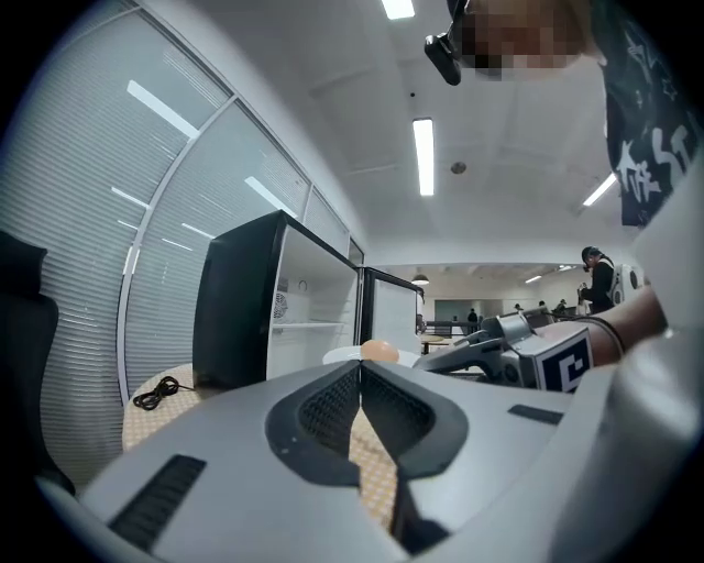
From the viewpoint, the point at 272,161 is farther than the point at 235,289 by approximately 82.6 centimetres.
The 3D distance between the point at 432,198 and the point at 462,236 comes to 101.5 centimetres.
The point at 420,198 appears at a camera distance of 310.4 centimetres.
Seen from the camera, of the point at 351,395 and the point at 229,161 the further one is the point at 229,161.
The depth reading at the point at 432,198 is 310.3 centimetres.
